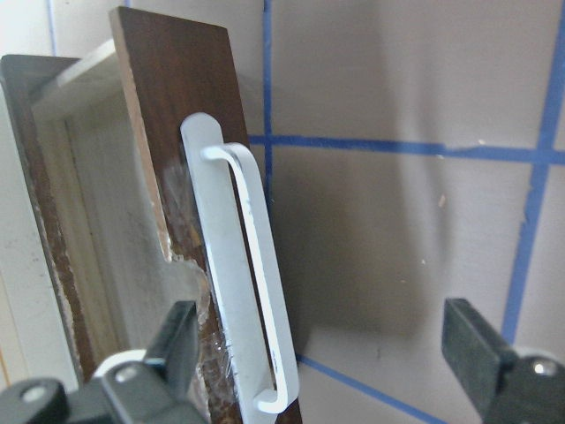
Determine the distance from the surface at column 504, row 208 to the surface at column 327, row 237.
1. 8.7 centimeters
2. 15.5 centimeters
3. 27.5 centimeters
2.
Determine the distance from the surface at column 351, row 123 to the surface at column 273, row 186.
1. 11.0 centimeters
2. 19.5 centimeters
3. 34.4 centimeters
1.
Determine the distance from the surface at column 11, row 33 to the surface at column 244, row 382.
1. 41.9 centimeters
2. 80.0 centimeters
2.
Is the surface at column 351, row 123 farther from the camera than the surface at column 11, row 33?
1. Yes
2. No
2.
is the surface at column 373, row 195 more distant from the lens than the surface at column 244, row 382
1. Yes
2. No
1.
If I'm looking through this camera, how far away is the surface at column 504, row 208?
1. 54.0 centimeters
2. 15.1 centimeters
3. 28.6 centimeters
3.
